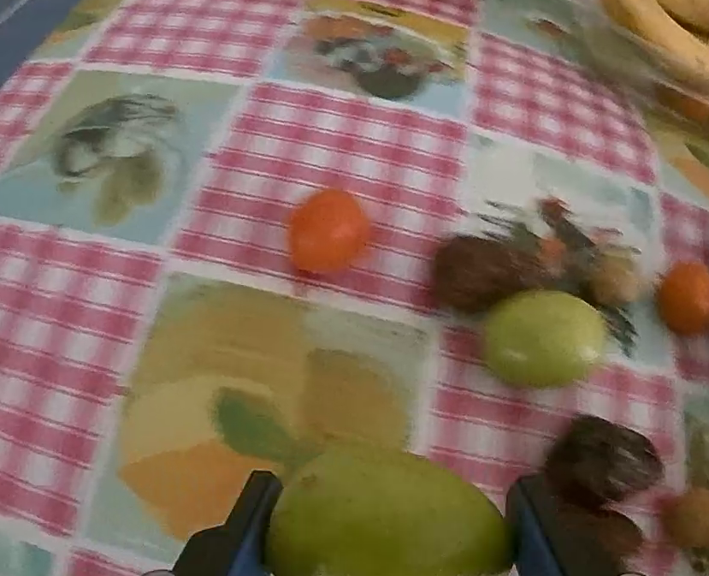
3D distance between the surface at (196, 245) and the surface at (585, 562) - 20cm
depth reading for the surface at (175, 216) - 23cm
additional distance the surface at (392, 234) beyond the surface at (585, 562) - 17cm
the surface at (488, 432) z-depth - 20cm
the surface at (345, 243) distance to camera - 21cm
point-to-point distance the surface at (345, 243)–the surface at (488, 432) - 9cm
